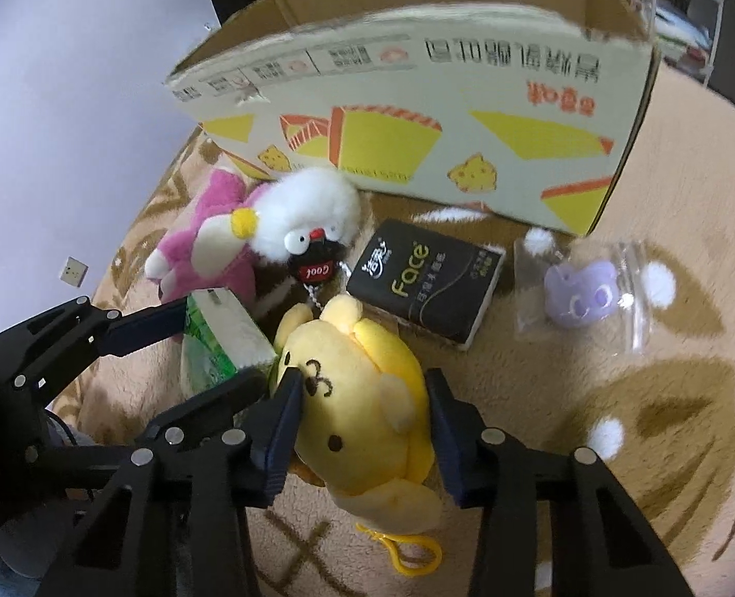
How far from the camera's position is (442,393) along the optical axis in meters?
0.100

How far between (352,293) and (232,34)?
211 millimetres

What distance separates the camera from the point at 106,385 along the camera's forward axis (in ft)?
0.749

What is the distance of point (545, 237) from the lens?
0.480 ft

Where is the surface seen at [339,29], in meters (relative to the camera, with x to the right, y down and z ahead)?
(-0.009, -0.091, 0.080)

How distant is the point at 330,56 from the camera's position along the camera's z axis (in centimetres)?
9.3

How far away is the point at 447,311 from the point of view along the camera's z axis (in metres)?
0.133

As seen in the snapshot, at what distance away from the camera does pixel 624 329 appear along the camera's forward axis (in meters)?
0.118

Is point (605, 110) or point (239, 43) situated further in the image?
point (239, 43)

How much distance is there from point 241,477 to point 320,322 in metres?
0.080

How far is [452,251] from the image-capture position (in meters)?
0.141

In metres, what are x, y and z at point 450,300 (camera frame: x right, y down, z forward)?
(0.036, 0.001, 0.134)

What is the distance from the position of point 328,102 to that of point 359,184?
0.065 m

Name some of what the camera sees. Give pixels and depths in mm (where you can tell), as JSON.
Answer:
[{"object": "yellow plush dog", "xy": [364, 407], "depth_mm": 104}, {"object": "clear bag", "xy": [581, 292]}, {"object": "beige patterned rug", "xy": [623, 416], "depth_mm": 106}]

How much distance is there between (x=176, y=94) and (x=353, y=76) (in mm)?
123

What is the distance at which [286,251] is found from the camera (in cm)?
15.4

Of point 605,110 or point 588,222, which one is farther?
point 588,222

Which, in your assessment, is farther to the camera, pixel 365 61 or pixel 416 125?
pixel 416 125
